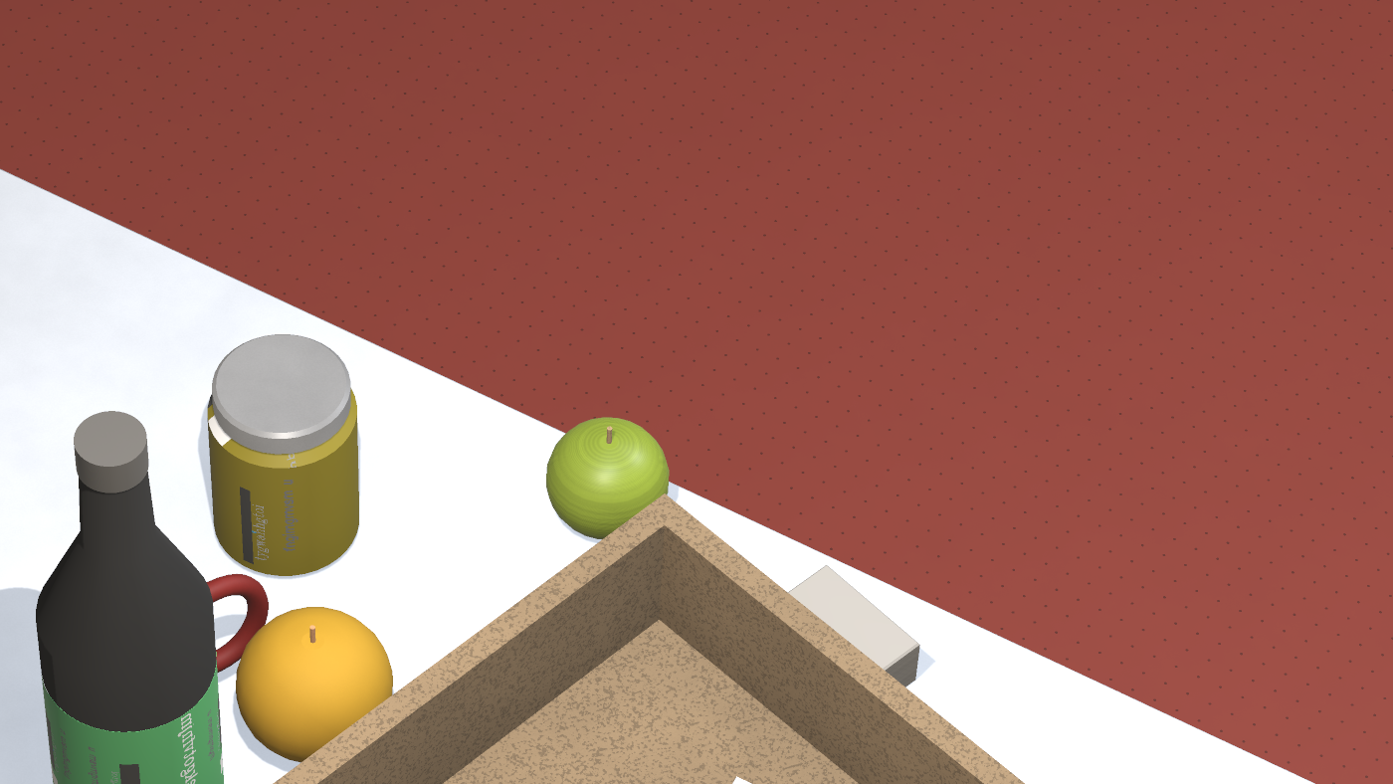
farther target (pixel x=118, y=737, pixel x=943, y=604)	pixel x=943, y=604
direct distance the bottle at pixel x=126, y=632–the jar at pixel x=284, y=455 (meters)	0.23
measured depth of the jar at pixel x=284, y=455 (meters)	2.20
